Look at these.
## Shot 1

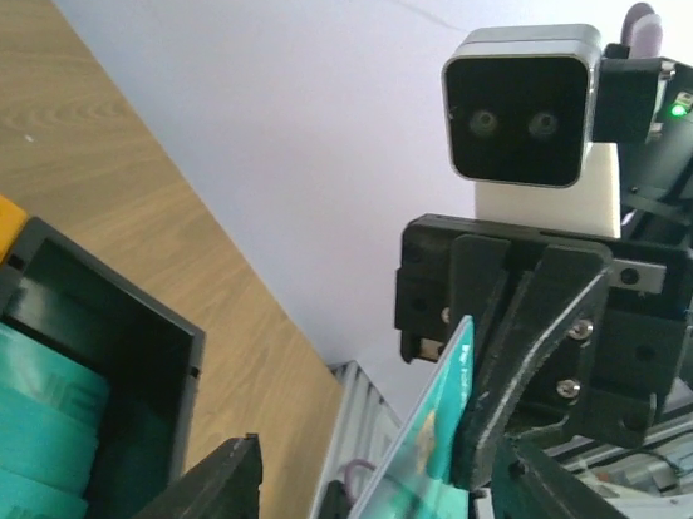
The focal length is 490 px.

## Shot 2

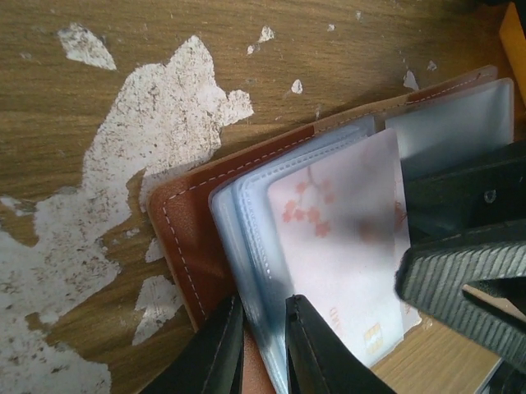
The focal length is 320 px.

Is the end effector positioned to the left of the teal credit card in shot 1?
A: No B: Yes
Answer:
A
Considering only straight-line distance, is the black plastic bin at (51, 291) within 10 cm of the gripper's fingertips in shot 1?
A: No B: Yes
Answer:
A
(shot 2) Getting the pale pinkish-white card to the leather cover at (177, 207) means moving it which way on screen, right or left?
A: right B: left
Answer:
B
